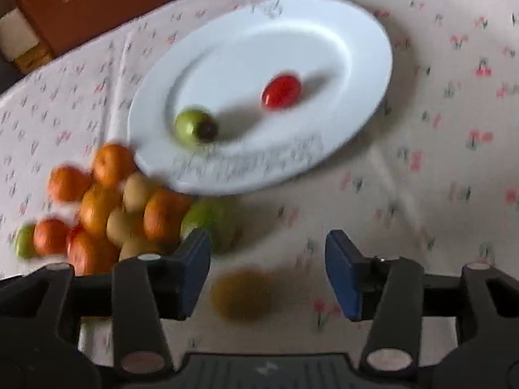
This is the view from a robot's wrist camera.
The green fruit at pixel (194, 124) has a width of 29 millimetres.
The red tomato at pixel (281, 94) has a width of 25 millimetres.
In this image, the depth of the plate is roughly 318 millimetres.
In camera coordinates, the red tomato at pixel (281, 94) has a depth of 274 millimetres.
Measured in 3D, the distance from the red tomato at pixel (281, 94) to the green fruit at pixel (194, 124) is 60 millimetres.
